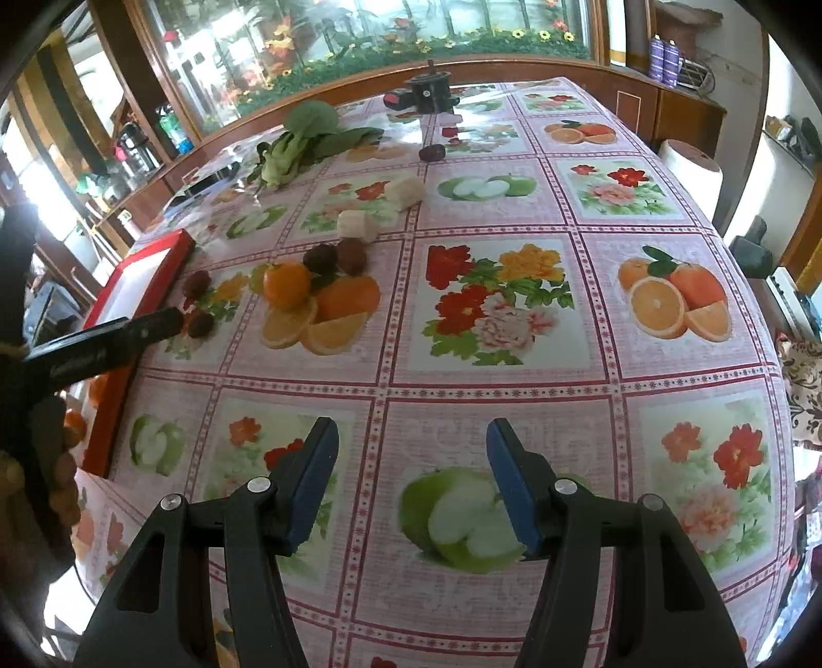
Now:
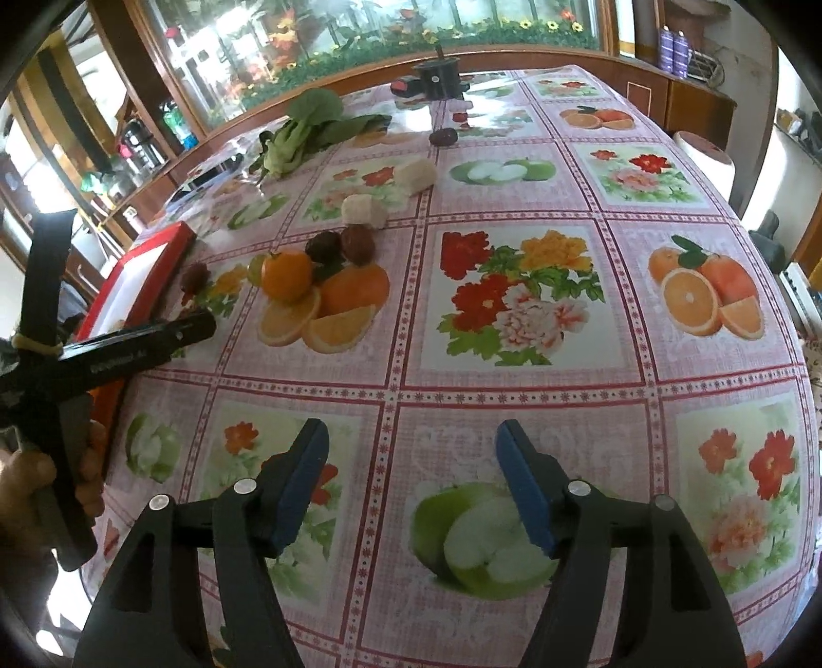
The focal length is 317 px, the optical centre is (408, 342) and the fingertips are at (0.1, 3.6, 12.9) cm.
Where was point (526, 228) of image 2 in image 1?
[505, 242]
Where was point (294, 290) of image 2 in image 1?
[293, 298]
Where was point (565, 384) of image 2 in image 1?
[536, 382]
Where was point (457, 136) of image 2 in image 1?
[445, 152]
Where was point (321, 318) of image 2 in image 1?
[318, 324]
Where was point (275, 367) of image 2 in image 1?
[276, 368]
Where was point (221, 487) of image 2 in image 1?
[227, 480]
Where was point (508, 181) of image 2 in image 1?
[491, 197]
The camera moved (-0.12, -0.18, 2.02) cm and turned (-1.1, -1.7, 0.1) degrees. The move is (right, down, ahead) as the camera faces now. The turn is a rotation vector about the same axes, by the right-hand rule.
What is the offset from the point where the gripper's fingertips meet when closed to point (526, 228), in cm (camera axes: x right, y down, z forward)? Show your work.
In image 1: (505, 242)
Lens distortion: too large to triangulate
Estimated depth ≈ 17.9 cm
Right of the camera ≈ 7.4 cm
Down from the camera ≈ -7.1 cm
From the fingertips = (right, down, depth) - fingertips = (7.4, -7.1, 17.9) - (0.1, 3.6, 12.9) = (7.3, -10.7, 5.0) cm
Between the fingers? no
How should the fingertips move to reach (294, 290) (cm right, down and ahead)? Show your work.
In image 1: (293, 298)
Lens distortion: small
Corrected for the turn = (293, 298) rotated by (1.1, 1.7, -0.1) degrees = (303, 292)
Parallax in x = 303 - 294 = 9 px, too small to triangulate
Estimated depth ≈ 18.1 cm
Right of the camera ≈ -6.9 cm
Down from the camera ≈ -3.2 cm
From the fingertips = (right, down, depth) - fingertips = (-6.9, -3.2, 18.1) - (0.1, 3.6, 12.9) = (-7.0, -6.8, 5.2) cm
Between the fingers? no
